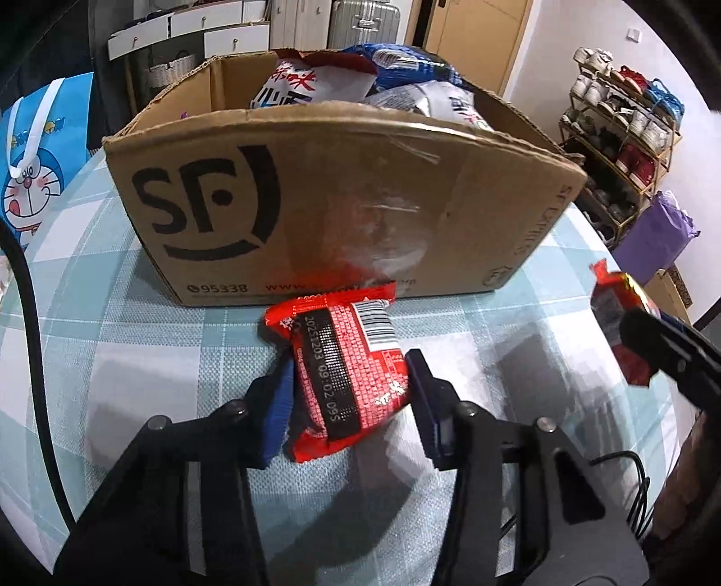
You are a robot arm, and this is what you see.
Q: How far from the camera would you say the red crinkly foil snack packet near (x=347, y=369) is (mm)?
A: About 104 mm from the camera.
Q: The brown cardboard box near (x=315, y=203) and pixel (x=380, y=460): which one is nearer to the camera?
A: The brown cardboard box near (x=315, y=203), by the look of it.
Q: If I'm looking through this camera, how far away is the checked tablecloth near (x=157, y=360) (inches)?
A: Somewhere near 5.0 in.
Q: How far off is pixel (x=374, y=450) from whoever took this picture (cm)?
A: Roughly 12.3 cm from the viewpoint.
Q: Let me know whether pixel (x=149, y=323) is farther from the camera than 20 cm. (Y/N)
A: N.
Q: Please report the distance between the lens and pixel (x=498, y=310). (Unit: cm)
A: Somewhere near 18.6 cm.
